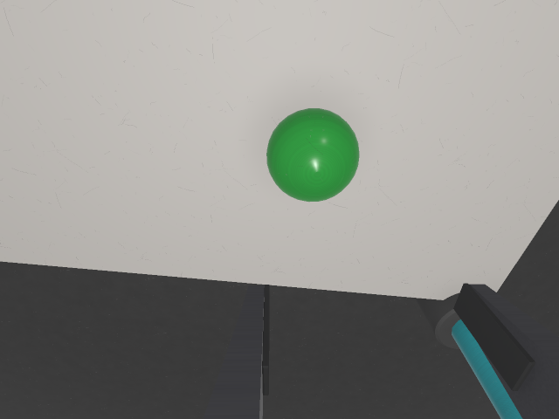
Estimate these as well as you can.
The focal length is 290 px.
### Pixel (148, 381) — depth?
Maybe 1.721 m.

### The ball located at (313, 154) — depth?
Maybe 0.202 m.

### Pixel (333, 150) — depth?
Maybe 0.203 m.

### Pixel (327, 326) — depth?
Maybe 1.493 m.

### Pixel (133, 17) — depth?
Maybe 0.222 m.

